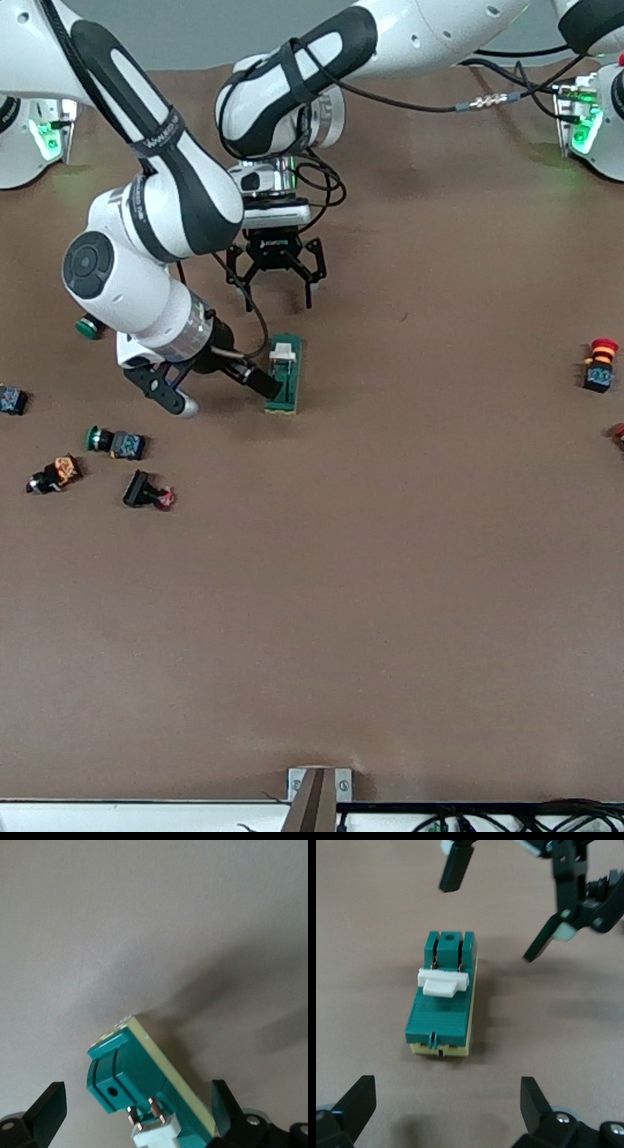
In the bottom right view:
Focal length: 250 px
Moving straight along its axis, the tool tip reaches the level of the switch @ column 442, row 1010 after 2.3 centimeters.
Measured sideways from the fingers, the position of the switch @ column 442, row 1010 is 0.5 centimeters to the left.
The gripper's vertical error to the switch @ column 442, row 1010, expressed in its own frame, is 5.0 centimeters up.
